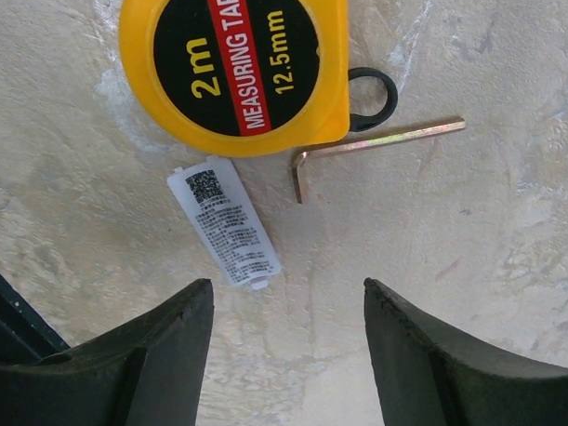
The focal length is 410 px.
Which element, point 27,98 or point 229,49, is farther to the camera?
point 27,98

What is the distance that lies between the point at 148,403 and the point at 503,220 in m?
0.157

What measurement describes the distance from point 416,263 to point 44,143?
0.155 meters

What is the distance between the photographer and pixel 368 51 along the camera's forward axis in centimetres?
12.0

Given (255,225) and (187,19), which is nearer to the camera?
(187,19)

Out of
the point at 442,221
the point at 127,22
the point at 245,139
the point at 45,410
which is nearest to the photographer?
the point at 45,410

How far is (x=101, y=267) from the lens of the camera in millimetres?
168

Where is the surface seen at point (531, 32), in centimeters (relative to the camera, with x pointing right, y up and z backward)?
(7.5, 5.5, -12.0)

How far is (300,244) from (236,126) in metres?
0.074

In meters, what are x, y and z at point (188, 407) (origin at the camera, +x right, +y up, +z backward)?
(-0.025, -0.052, -0.107)

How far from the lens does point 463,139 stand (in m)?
0.143

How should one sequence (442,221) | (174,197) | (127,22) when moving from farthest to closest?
(442,221) > (174,197) > (127,22)

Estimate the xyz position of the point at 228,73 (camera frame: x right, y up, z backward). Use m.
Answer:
(-0.014, 0.034, -0.100)

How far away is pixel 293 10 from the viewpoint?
9.2 cm

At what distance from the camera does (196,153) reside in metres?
0.137

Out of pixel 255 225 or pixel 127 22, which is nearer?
pixel 127 22

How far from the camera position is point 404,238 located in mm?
173

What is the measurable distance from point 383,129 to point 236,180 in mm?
54

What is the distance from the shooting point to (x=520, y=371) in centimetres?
5.9

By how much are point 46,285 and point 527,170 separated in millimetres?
202

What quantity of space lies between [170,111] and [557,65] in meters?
0.122

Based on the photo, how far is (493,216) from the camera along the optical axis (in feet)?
0.556

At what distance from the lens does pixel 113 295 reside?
18.0 centimetres
